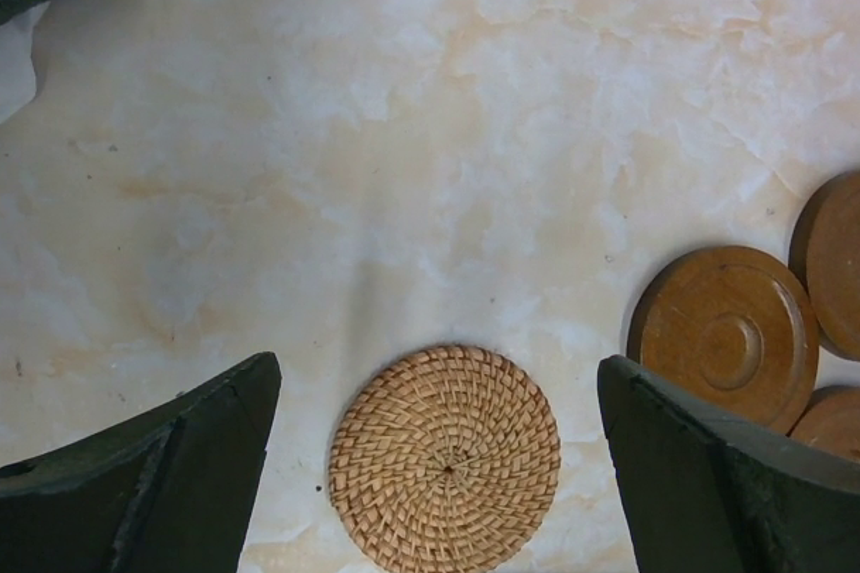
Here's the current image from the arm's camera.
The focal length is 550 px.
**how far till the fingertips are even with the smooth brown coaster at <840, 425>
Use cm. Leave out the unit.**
5.8

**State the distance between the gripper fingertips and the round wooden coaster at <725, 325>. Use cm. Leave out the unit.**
19.5

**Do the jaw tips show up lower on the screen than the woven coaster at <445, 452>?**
no

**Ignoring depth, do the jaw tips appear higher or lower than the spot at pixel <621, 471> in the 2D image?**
higher

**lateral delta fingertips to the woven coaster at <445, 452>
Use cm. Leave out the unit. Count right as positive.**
0.3

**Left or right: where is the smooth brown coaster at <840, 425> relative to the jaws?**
right

